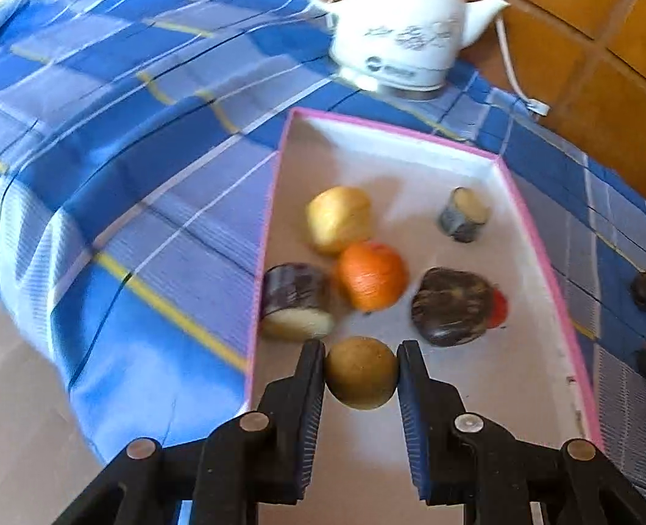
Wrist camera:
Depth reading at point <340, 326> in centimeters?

20.1

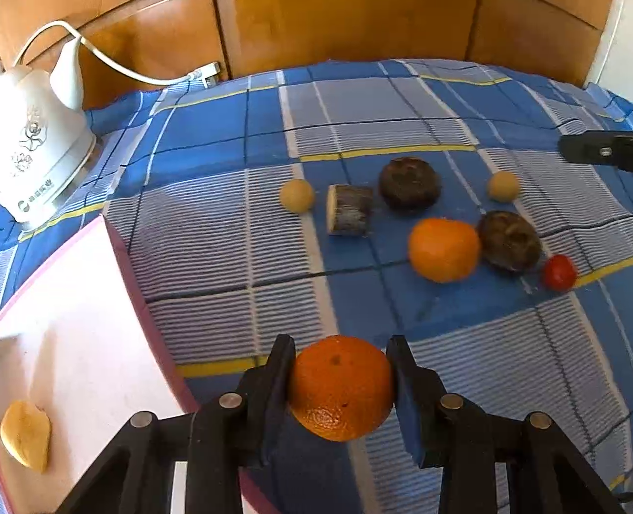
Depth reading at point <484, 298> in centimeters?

16.2

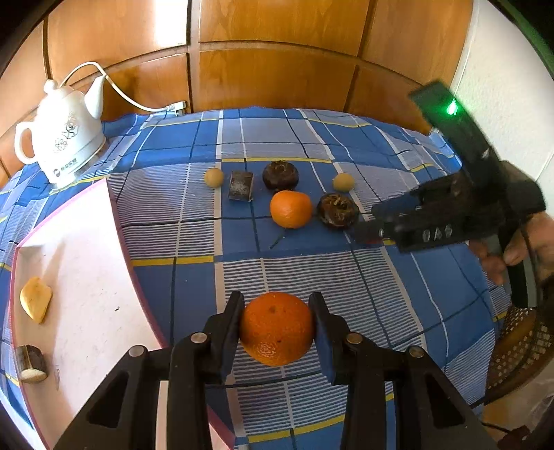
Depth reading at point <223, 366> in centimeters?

6.5

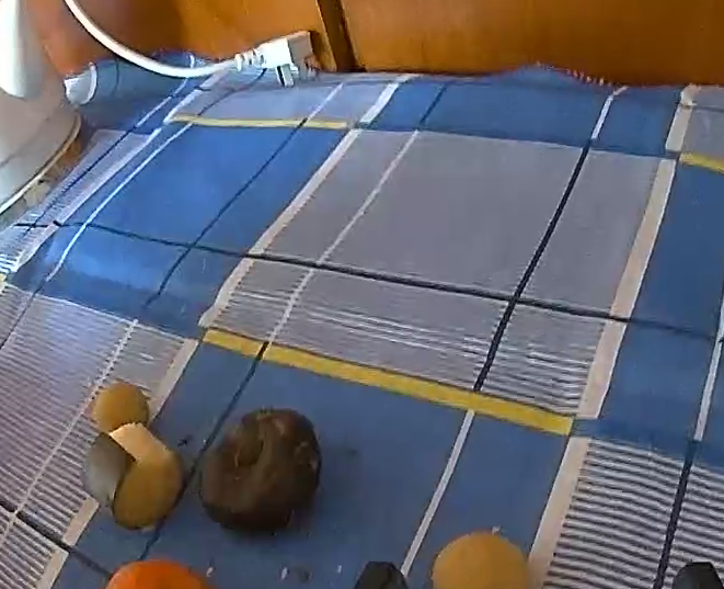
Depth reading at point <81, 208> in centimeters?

41.0

